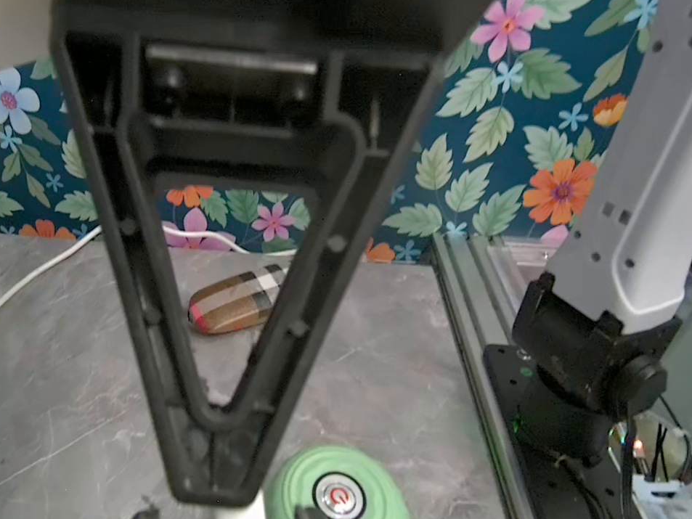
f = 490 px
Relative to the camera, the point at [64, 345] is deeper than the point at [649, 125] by 6.5 inches.
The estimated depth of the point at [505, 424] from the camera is 18.7 inches.
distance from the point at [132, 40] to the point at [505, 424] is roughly 18.5 inches
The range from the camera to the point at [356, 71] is 3.2 inches.
